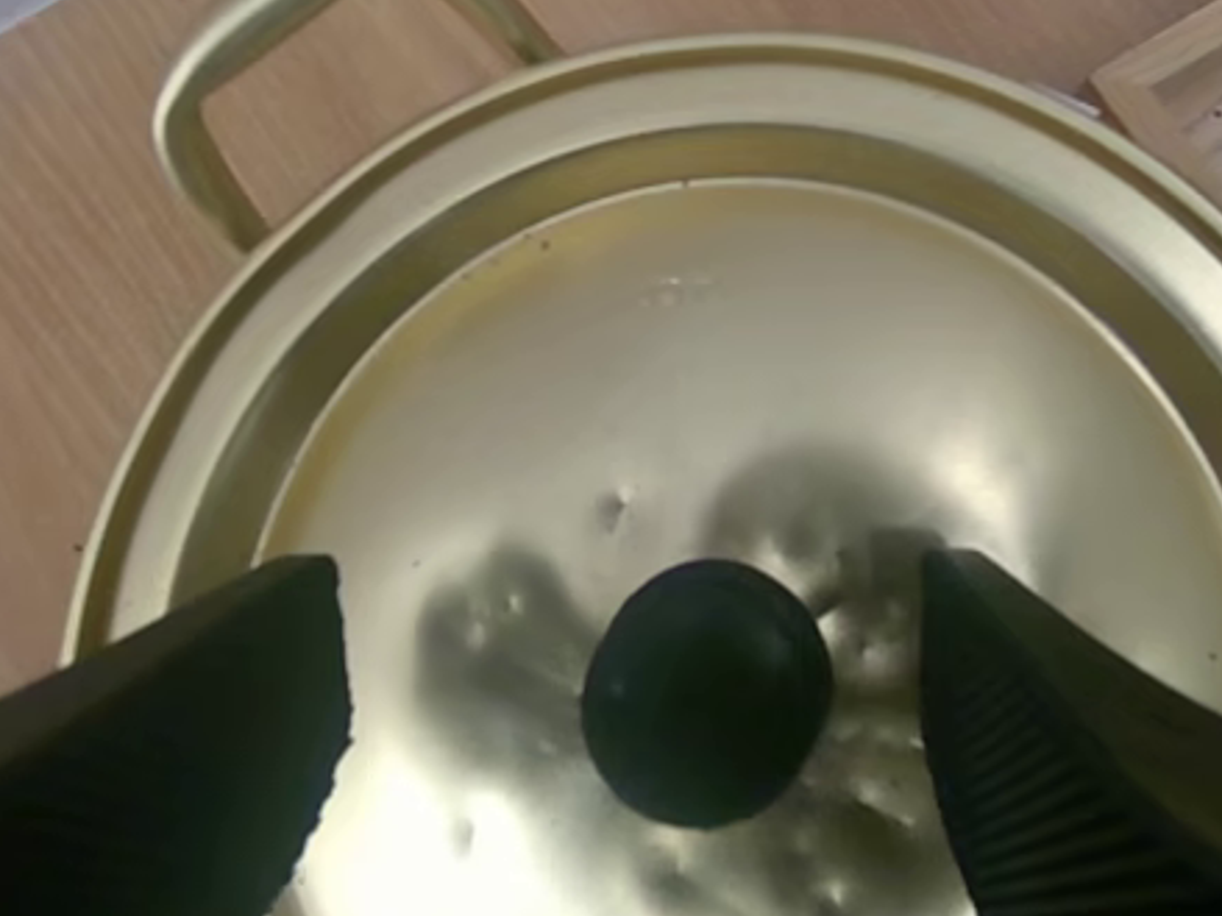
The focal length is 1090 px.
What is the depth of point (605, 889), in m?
0.13
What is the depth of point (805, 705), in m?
0.12
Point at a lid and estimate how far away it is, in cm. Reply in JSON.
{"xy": [755, 388], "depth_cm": 14.5}
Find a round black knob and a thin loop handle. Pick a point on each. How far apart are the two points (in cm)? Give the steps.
Round black knob: pixel (702, 691), depth ~ 10.8 cm
Thin loop handle: pixel (310, 12), depth ~ 14.1 cm
Offset across the image ~ 9.4 cm
Depth offset = 14.1 - 10.8 = 3.3 cm
Distance = sqrt(offset across the image**2 + depth offset**2) = sqrt(9.4**2 + 3.3**2) = 10.0 cm
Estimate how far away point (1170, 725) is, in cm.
7.6
